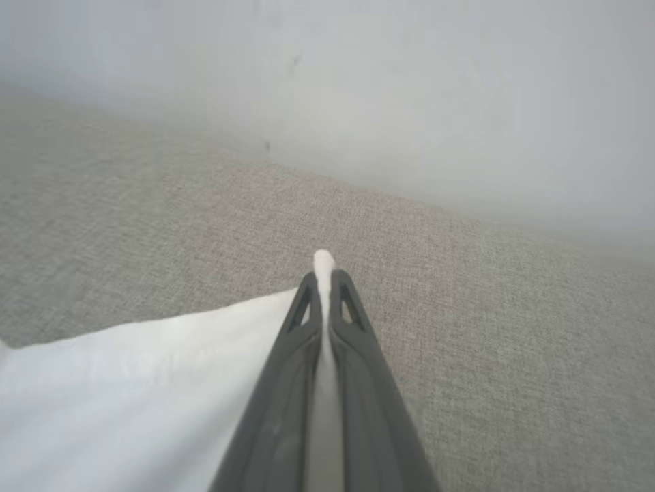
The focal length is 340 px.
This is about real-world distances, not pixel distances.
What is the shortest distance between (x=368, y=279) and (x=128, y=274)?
97mm

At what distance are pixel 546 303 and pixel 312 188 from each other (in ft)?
0.43

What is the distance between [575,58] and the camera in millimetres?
243

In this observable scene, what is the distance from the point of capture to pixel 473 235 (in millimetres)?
180

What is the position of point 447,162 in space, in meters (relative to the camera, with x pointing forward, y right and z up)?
(0.324, 0.115, 0.080)

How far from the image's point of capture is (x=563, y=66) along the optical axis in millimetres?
248

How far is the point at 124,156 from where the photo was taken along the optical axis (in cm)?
19.3

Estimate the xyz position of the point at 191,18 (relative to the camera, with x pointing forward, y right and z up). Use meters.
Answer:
(0.304, -0.118, 0.197)

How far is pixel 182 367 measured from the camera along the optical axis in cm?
11.5

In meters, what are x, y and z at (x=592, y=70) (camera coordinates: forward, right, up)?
(0.243, 0.196, 0.130)

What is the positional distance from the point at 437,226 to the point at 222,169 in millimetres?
125

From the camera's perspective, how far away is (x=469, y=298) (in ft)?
0.47

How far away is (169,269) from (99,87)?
35.1 cm

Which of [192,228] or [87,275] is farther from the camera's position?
[192,228]

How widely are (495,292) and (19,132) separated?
10.87 inches

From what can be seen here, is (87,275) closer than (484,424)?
No

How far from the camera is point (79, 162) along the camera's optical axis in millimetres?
183

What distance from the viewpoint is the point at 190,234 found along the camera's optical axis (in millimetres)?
153

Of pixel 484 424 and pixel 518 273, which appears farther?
pixel 518 273

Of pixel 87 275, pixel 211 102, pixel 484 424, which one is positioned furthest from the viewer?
pixel 211 102

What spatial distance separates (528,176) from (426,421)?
28.5 centimetres

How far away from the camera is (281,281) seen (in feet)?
0.46

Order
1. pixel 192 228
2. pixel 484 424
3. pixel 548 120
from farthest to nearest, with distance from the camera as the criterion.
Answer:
pixel 548 120 > pixel 192 228 > pixel 484 424
